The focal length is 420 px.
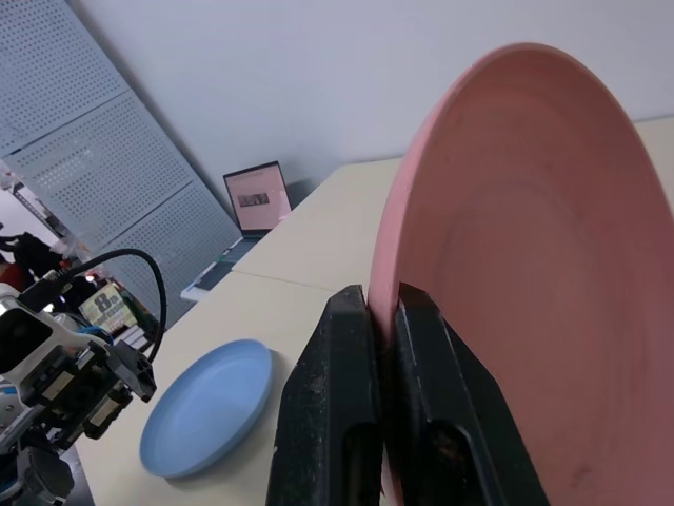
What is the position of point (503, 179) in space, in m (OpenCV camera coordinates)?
(0.061, -0.026, 0.149)

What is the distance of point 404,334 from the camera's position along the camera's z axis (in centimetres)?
7.2

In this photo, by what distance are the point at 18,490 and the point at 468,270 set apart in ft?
0.859

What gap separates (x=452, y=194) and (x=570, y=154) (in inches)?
2.80

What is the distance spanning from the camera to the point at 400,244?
81 millimetres

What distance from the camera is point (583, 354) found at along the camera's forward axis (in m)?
0.166

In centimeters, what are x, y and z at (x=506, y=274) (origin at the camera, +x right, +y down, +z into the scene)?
(6.1, 0.8, 14.7)

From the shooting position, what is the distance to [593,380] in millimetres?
164

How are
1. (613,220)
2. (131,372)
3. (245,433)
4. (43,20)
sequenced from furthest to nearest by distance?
(43,20)
(245,433)
(131,372)
(613,220)

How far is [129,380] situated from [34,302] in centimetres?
8.1

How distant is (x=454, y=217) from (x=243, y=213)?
1138 mm

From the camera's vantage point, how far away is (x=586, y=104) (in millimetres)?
158

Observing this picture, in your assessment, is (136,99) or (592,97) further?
(136,99)

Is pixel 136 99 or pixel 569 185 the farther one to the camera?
pixel 136 99

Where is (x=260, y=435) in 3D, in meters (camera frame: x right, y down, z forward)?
(-0.075, 0.189, 0.431)

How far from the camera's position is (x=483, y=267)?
0.457 ft

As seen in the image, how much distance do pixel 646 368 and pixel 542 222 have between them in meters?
0.075

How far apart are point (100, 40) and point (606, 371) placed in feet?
4.829

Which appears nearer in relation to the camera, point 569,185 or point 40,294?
point 569,185

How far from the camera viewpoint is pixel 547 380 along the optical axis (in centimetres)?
15.3

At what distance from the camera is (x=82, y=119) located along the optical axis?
1.150m

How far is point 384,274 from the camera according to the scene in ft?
0.265

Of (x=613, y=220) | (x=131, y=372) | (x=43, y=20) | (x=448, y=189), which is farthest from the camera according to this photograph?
(x=43, y=20)
